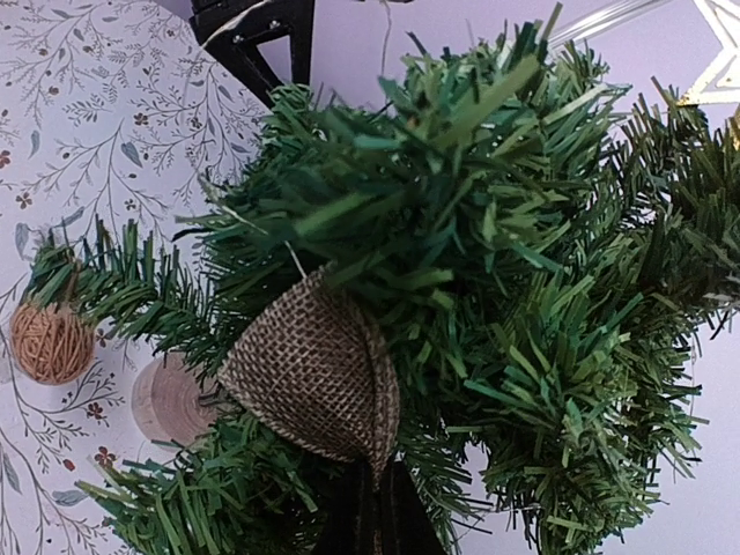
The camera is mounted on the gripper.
Tell me by how much the spot at x=347, y=35 is farther from the camera than the spot at x=467, y=328.
[1] 808 mm
[2] 499 mm
Answer:
[2] 499 mm
From the viewpoint of this shot, is the spot at x=466, y=260 under 100 mm away?
[1] No
[2] Yes
Answer:
[2] Yes
Could you estimate how far the spot at x=274, y=134 is from the camera?
[1] 34 mm
[2] 135 mm
[3] 67 mm
Answer:
[2] 135 mm
Tell me if the spot at x=280, y=493 is nearer to the camera than 60 mm.
[1] No
[2] Yes
Answer:
[1] No
Which is closer: the spot at x=571, y=386, the spot at x=140, y=305?
[1] the spot at x=571, y=386
[2] the spot at x=140, y=305
Answer:
[1] the spot at x=571, y=386
How far is the spot at x=571, y=386 from the spot at x=466, y=260?
[1] 21 mm
[2] 37 mm
Answer:
[2] 37 mm
distance from the spot at x=467, y=328 to the spot at x=140, y=305?
[1] 29 mm
[2] 14 mm
[3] 124 mm
[4] 60 mm
Answer:
[3] 124 mm
